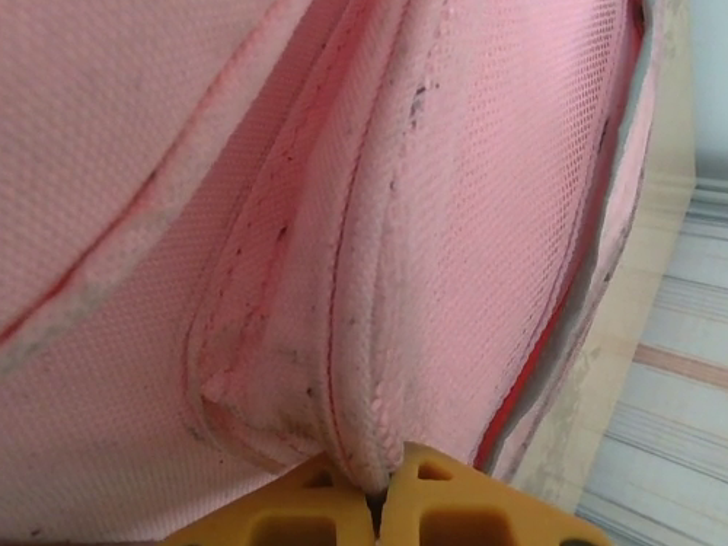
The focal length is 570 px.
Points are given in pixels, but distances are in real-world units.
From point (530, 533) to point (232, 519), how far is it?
0.119ft

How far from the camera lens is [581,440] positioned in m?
0.589

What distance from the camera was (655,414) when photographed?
2.275 ft

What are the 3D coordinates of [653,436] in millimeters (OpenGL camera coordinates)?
(352, -199, -685)

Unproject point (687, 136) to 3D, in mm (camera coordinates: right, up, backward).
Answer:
(378, 160, -651)

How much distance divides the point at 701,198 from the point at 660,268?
0.567 ft

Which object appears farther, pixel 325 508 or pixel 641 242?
pixel 641 242

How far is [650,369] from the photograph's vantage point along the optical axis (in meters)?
0.720

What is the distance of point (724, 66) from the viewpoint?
65.2cm

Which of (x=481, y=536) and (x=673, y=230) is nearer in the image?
(x=481, y=536)

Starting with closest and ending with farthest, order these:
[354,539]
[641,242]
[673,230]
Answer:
[354,539], [641,242], [673,230]

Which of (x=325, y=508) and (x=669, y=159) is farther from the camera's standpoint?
(x=669, y=159)

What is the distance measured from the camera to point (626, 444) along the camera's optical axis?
2.275 feet

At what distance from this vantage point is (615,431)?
2.316ft

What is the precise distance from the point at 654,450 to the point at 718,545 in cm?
11.3

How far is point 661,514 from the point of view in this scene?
646 mm

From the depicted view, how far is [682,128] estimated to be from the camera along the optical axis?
24.57 inches

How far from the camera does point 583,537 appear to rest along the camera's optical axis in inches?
2.53

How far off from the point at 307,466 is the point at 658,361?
74.7 cm

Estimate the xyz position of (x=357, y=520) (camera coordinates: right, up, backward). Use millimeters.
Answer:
(-1, -30, -69)

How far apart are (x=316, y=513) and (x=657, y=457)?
0.724 metres

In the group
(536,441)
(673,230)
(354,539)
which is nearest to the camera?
(354,539)

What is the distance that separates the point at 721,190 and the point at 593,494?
1.489ft
